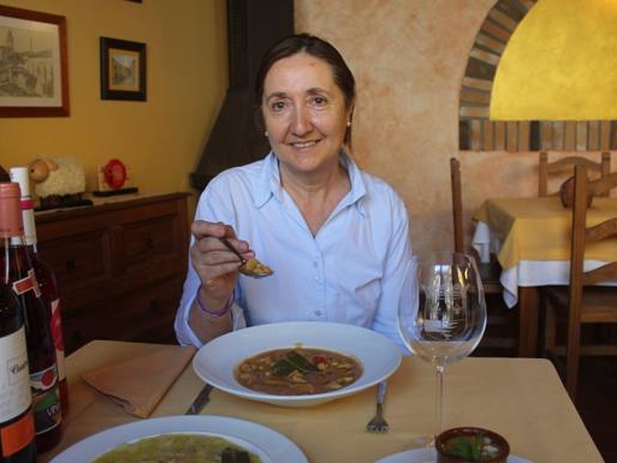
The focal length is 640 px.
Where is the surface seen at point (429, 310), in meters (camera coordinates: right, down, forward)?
(0.17, 0.11, 0.88)

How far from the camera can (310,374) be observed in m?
1.04

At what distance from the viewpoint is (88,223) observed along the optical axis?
2667mm

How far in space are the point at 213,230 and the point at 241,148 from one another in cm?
291

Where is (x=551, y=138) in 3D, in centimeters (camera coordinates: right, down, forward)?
(162, -62, 429)

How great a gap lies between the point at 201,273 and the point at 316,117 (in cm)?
53

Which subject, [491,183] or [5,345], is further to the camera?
[491,183]

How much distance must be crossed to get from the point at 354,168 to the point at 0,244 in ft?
3.21

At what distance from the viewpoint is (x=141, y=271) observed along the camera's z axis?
3.04 metres

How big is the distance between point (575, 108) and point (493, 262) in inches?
57.3

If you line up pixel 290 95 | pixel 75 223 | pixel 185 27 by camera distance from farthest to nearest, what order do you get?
pixel 185 27 > pixel 75 223 > pixel 290 95

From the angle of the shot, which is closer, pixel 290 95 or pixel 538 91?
pixel 290 95

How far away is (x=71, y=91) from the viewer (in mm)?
3085

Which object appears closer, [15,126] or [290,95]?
[290,95]

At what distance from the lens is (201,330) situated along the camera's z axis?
1.30 m

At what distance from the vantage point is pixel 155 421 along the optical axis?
0.89m

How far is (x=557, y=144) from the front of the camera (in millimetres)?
4290

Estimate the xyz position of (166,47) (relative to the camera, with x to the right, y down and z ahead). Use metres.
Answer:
(-0.84, -1.08, 3.78)

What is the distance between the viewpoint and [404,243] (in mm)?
1570

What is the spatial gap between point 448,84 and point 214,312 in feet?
11.3

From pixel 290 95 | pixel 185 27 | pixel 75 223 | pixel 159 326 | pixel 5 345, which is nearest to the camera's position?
pixel 5 345

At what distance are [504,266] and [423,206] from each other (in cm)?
166

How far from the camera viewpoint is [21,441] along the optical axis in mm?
723
